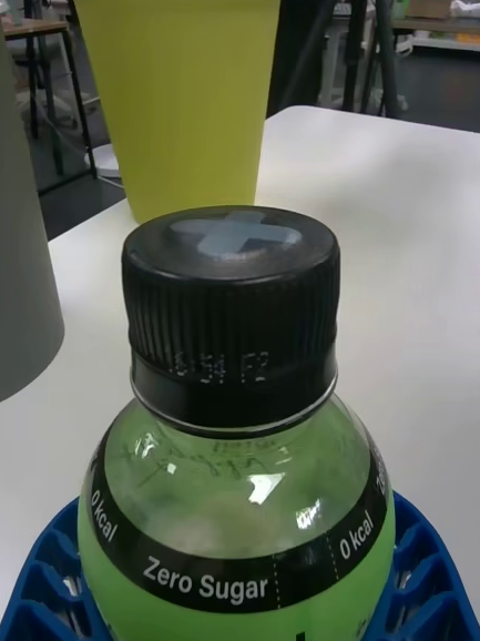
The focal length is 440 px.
Can you tell if pixel [62, 254] is more than 220mm away from the camera? Yes or no? Answer: yes
I'm wondering how far pixel [83, 373] is from pixel [309, 48]. Use mm. Just the number. Answer: 1505
Estimate depth: pixel [83, 373]. Use mm. Just the number. Answer: 345
